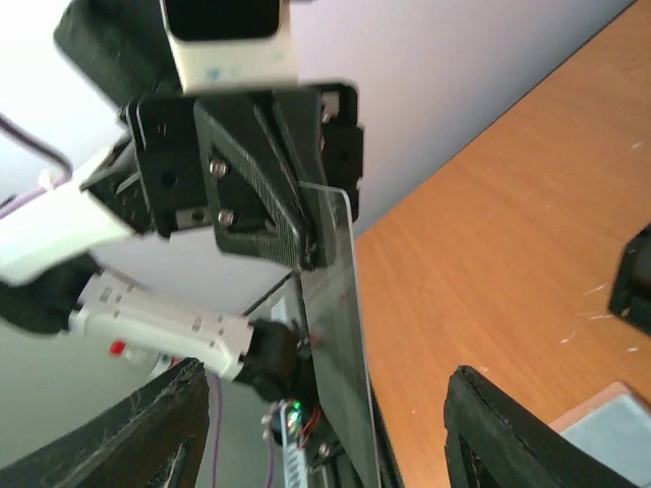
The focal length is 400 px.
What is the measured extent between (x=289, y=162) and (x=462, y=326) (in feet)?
1.318

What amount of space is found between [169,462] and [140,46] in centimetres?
20.2

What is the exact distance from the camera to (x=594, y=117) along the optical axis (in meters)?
0.508

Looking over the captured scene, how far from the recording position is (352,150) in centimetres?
19.6

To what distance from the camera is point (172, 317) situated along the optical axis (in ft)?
1.487

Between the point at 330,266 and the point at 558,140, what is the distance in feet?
1.771

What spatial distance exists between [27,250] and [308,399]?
1.199ft

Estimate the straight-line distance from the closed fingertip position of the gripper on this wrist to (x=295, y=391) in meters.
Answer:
0.454

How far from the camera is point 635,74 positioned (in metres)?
0.502

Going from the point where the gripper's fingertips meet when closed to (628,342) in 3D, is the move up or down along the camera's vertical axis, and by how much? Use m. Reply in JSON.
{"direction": "down", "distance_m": 0.055}

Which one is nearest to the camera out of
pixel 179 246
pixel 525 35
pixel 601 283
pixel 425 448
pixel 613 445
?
pixel 613 445

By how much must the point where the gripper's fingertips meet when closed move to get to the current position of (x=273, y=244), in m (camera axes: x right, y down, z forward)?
(-0.018, -0.032, 0.033)

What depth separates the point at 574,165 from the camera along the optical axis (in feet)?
1.600

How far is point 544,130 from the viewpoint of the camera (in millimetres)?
555

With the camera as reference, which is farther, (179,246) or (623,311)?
(179,246)

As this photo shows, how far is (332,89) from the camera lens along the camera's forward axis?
18.2cm

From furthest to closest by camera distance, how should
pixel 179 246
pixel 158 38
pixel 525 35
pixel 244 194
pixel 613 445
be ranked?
1. pixel 179 246
2. pixel 525 35
3. pixel 613 445
4. pixel 158 38
5. pixel 244 194

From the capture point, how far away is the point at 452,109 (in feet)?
2.288

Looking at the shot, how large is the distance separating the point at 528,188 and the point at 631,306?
0.233 meters

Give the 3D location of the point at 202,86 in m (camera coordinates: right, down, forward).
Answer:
(-0.049, -0.062, 0.158)

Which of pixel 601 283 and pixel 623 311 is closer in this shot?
pixel 623 311

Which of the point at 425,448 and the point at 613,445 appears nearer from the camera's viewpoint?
the point at 613,445

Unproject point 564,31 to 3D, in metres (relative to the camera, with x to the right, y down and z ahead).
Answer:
(0.397, -0.351, 0.653)

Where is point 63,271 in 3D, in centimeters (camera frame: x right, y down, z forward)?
(-27.7, 3.2, 41.8)

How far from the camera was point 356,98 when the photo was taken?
18.5 centimetres

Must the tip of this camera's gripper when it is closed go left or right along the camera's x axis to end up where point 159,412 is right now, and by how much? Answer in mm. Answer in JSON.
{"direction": "left", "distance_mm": 29}

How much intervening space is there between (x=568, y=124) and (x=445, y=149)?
9.07 inches
